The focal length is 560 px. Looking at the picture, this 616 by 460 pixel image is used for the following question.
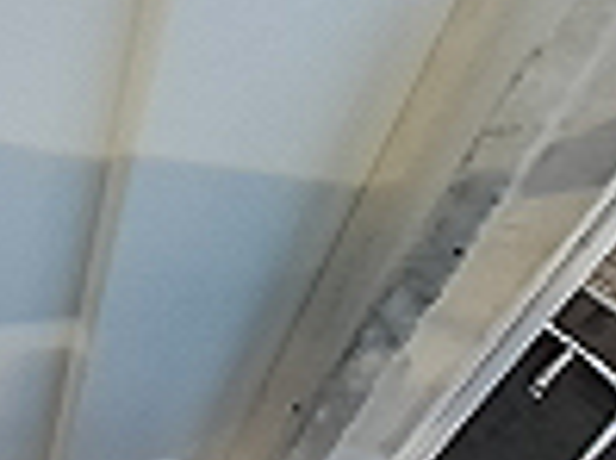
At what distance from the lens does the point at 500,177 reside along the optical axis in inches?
4.53

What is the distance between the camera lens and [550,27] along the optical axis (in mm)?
106

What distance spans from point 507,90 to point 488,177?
1.7 cm

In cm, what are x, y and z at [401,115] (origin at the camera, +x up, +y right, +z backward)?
(2.5, 2.0, -12.8)

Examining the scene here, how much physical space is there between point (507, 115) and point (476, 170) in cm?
1.2

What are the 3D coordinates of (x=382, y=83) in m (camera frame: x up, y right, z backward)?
(0.030, 0.015, -0.118)

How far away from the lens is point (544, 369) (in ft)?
6.561

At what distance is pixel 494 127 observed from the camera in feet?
0.374

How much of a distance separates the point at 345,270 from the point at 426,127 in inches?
1.64

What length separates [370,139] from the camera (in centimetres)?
12.7

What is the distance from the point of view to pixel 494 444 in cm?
165.3

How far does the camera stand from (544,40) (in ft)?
0.350

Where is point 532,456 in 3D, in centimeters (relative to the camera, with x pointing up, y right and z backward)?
(-66.1, 64.6, -166.4)

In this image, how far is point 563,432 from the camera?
1806 mm

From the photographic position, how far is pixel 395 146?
131 millimetres
